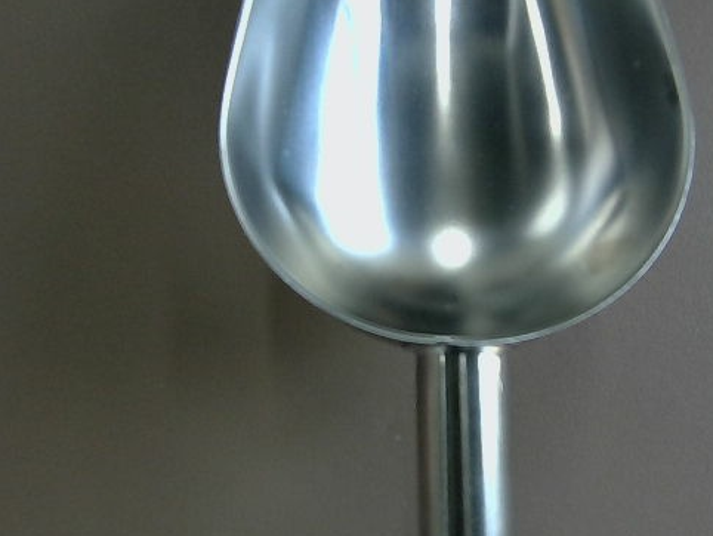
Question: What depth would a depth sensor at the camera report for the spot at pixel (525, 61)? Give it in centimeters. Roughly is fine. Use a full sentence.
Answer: The scene depth at the spot at pixel (525, 61) is 15 centimetres.

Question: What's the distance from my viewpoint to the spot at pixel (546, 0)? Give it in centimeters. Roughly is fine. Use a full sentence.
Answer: The spot at pixel (546, 0) is at a depth of 15 centimetres.

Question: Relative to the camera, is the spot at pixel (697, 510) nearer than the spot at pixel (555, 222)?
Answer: No

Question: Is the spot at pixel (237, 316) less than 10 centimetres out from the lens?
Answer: No

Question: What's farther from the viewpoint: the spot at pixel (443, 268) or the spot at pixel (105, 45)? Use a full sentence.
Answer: Of the spot at pixel (443, 268) and the spot at pixel (105, 45), the one sitting further away is the spot at pixel (105, 45).

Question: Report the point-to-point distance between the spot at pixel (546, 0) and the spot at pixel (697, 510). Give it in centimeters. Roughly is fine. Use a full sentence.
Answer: The distance from the spot at pixel (546, 0) to the spot at pixel (697, 510) is 15 centimetres.

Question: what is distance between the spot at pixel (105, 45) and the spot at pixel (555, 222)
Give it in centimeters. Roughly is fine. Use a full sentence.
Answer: Taking depth into account, the spot at pixel (105, 45) and the spot at pixel (555, 222) are 15 centimetres apart.

